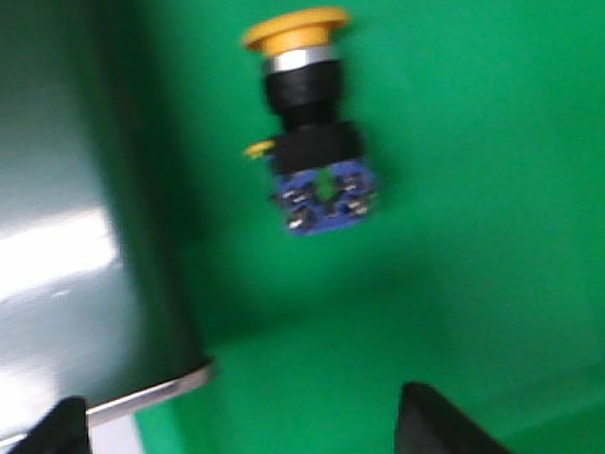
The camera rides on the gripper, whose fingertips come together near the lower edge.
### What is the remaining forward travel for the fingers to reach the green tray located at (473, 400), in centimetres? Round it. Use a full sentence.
Projected onto the approach axis, the distance from the fingertips to the green tray located at (473, 400) comes to 14 cm.

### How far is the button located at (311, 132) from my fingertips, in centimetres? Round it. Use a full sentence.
The button located at (311, 132) is located 15 cm from the end effector's fingertips.

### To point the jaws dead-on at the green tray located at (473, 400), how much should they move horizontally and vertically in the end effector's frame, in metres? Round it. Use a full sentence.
In the gripper's frame, pointing the fingers straight at the green tray located at (473, 400) calls for a shift of 0.09 m right and 0.08 m down.

